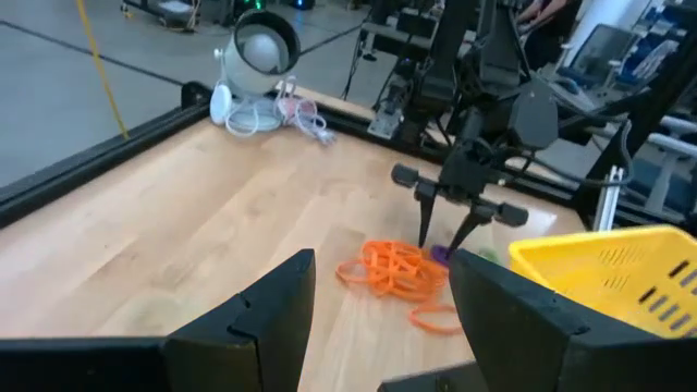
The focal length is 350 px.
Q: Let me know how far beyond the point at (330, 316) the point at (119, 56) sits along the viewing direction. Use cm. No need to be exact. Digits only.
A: 263
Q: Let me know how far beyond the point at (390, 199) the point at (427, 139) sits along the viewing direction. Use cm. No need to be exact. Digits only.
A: 16
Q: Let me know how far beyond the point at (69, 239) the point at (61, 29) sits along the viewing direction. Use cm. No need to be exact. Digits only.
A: 278
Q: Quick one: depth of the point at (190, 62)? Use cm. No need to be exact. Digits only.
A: 326
